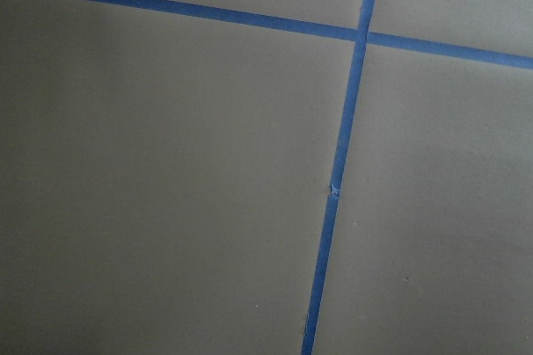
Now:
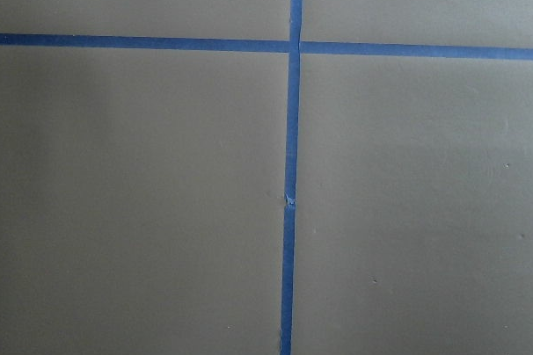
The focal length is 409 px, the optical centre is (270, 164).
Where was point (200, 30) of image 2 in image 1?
[269, 7]
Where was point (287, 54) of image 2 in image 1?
[353, 43]
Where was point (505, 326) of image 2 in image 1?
[526, 337]
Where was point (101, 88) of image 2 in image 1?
[160, 53]
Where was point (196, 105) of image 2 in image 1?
[254, 83]
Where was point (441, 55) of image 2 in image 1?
[507, 64]
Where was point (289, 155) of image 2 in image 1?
[340, 146]
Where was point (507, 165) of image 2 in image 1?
out of view
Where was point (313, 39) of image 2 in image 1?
[382, 31]
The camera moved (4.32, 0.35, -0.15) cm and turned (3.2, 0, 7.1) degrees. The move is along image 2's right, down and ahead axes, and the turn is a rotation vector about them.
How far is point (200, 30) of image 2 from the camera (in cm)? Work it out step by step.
Match in image 1: (269, 7)
Lens distortion: small
Without the rotation = (269, 7) rotated by (-3.2, 0, -7.1) degrees = (251, 34)
Parallax in x = 251 - 200 = 51 px
Pixels from centre = 251 - 270 = -19 px
Depth = (focal length · move right - pixels from centre · move ahead) / parallax = (409 · 4.32 - (-19) · (-0.15)) / 51 = (1766.88 - 2.85) / 51 = 1764.03 / 51 = 34.6 cm
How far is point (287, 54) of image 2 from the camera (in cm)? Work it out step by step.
Match in image 1: (353, 43)
Lens distortion: small
Without the rotation = (353, 43) rotated by (-3.2, 0, -7.1) degrees = (338, 58)
Parallax in x = 338 - 287 = 51 px
Pixels from centre = 338 - 270 = 68 px
Depth = (focal length · move right - pixels from centre · move ahead) / parallax = (409 · 4.32 - 68 · (-0.15)) / 51 = (1766.88 - (-10.2)) / 51 = 1777.08 / 51 = 34.8 cm
